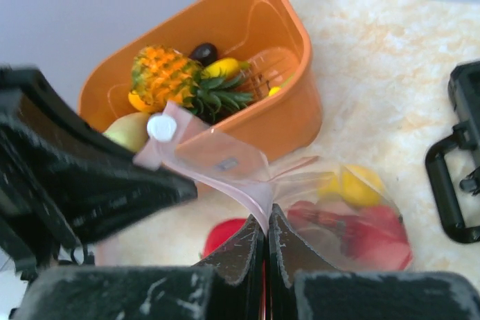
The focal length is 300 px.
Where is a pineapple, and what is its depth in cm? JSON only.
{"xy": [166, 73], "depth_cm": 44.3}
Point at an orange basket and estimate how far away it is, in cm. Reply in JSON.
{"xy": [256, 32], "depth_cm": 56.0}
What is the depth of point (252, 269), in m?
0.07
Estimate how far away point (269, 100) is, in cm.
35.2
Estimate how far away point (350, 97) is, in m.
0.51
